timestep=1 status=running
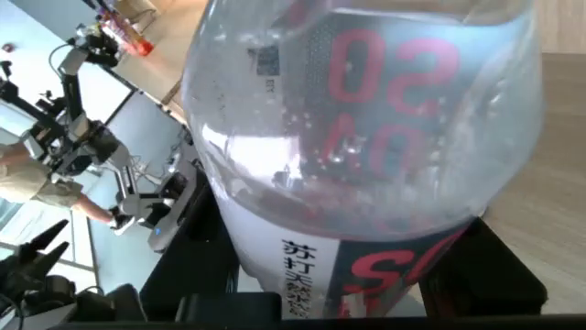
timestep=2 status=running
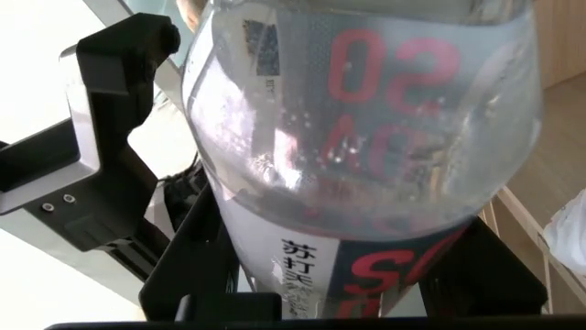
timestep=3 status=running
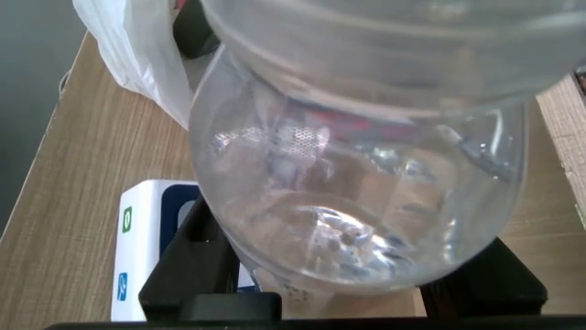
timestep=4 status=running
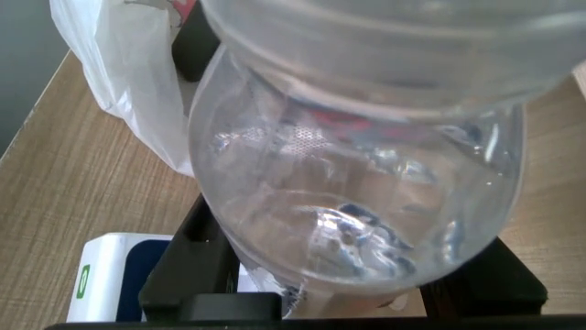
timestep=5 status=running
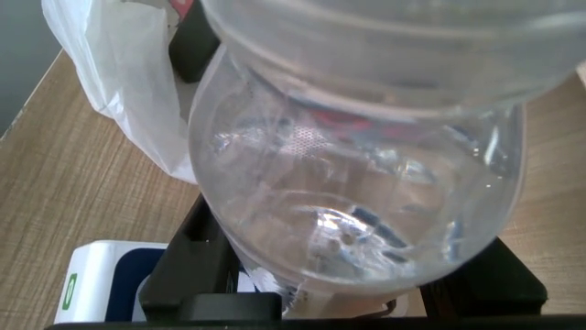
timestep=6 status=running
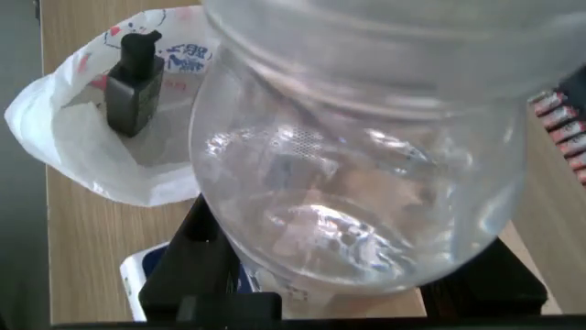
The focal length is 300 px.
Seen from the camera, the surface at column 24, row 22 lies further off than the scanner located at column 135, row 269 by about 674mm.
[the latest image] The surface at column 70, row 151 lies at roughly 292mm from the camera.
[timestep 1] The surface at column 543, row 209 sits 386mm from the camera.
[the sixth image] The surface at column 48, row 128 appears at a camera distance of 275mm.
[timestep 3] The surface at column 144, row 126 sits 291mm from the camera.
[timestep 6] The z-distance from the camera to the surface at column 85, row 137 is 336mm.
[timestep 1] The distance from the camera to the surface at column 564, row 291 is 337mm.
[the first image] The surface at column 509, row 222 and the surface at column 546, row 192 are 59mm apart.
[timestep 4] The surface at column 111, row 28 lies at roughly 170mm from the camera.
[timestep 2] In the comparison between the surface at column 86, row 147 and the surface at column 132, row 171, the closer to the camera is the surface at column 86, row 147.
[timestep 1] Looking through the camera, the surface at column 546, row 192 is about 393mm away.
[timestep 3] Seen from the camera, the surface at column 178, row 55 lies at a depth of 303mm.
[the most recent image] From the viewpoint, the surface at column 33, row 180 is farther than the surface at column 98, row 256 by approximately 482mm.
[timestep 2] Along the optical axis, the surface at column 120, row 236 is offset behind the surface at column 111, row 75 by 71mm.
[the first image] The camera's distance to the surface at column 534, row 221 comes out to 385mm.
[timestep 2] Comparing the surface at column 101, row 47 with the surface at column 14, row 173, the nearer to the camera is the surface at column 101, row 47.
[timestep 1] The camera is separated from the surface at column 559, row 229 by 366mm.
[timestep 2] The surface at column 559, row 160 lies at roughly 616mm from the camera.
